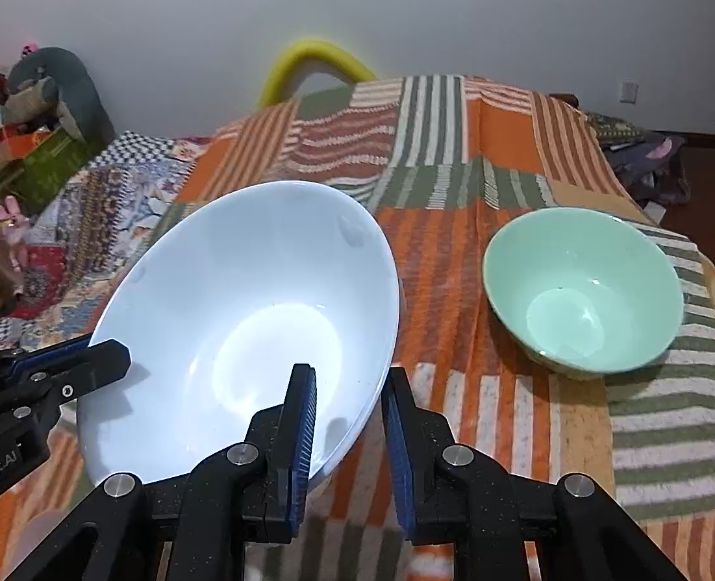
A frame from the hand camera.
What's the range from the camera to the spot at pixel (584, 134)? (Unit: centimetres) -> About 54.2 cm.
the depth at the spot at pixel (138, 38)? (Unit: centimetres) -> Somewhere near 112.4 cm.
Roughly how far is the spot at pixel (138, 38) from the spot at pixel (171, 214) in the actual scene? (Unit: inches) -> Approximately 43.5 in.
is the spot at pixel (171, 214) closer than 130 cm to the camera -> yes
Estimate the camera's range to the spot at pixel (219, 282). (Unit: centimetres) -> Around 18.6 cm.
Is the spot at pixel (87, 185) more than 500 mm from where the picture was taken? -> yes
